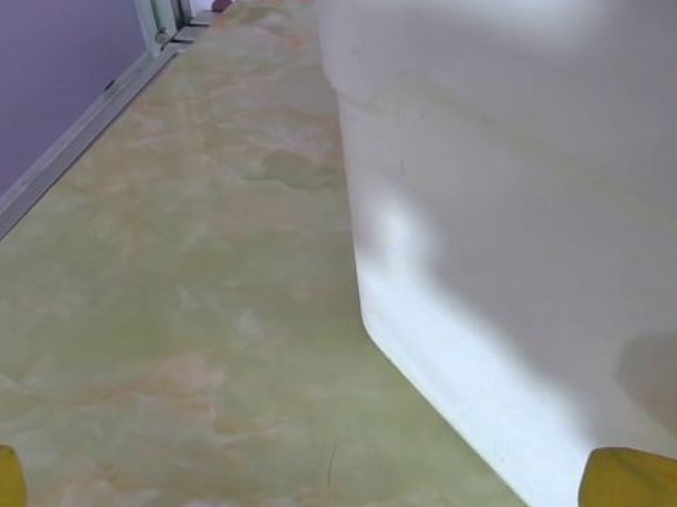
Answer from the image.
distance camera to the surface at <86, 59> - 40 cm
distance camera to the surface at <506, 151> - 10 cm
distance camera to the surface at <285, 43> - 39 cm
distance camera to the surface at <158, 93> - 34 cm
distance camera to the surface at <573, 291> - 10 cm
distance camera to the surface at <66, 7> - 37 cm
